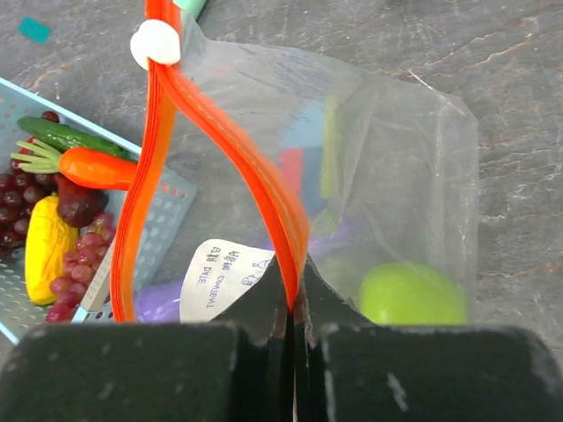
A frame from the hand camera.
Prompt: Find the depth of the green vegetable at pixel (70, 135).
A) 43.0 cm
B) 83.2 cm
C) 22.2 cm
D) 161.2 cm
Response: A

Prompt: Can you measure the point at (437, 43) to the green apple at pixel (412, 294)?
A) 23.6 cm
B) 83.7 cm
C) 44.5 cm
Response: A

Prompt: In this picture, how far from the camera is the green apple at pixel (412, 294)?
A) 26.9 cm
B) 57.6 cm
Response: A

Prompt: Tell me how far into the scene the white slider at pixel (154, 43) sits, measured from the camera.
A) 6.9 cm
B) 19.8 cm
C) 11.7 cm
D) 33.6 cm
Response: C

